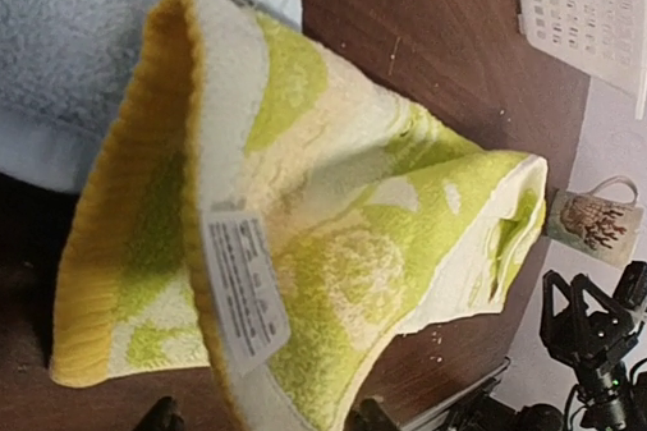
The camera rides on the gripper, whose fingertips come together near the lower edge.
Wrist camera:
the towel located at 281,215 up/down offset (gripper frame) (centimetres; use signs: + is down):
-3
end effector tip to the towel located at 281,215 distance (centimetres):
6
